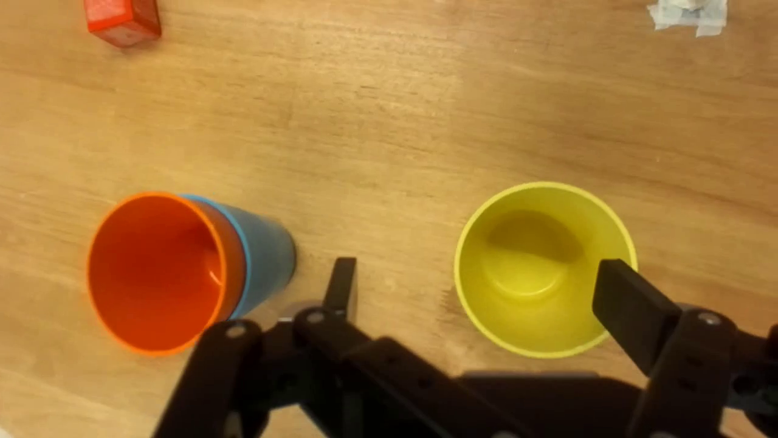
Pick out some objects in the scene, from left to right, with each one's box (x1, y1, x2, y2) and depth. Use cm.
1. orange cup: [87, 192, 246, 356]; 26.1 cm
2. blue cup: [182, 194, 295, 319]; 25.7 cm

